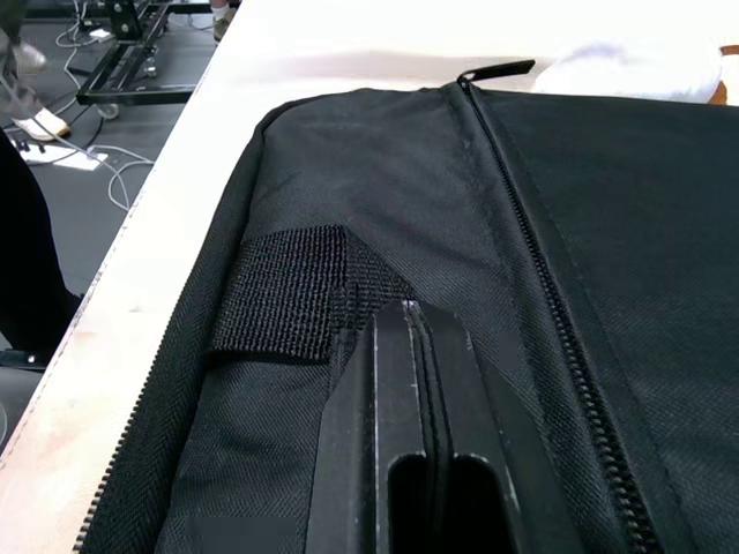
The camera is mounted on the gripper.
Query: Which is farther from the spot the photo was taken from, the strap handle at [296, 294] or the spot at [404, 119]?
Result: the spot at [404, 119]
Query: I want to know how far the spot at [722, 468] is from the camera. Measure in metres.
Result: 0.083 metres
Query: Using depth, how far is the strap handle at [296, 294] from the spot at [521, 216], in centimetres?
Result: 7.0 centimetres
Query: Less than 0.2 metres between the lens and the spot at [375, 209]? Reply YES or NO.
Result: YES
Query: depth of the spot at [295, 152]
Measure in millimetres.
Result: 175 millimetres
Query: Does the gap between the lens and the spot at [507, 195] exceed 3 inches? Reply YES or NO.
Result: YES
